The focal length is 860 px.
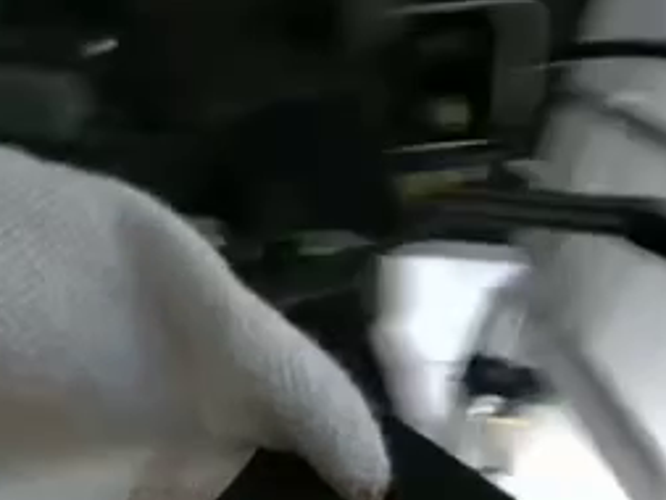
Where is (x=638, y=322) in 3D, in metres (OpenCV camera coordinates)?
(0.910, 0.222, 2.666)

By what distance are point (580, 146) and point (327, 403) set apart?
2815 mm

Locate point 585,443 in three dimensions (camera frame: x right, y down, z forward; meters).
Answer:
(0.805, 0.626, 2.816)

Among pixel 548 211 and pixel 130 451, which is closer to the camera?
pixel 130 451

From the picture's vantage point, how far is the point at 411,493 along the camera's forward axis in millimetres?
76

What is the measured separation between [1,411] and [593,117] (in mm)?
2811

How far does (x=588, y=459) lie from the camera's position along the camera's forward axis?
9.208ft

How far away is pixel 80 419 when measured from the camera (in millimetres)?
100

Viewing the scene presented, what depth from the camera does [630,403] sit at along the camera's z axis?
2679 mm

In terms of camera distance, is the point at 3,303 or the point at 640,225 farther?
the point at 640,225

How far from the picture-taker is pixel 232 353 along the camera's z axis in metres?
0.09

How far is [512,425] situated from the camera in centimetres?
317.0

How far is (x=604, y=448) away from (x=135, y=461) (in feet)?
9.04

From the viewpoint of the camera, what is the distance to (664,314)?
2.57m

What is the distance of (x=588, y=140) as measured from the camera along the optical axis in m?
2.75

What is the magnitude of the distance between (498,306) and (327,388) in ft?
10.10

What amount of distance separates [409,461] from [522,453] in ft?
10.41

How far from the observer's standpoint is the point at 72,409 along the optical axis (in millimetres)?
99

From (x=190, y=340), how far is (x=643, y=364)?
8.935 feet

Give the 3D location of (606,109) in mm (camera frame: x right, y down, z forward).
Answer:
(823, -425, 2711)
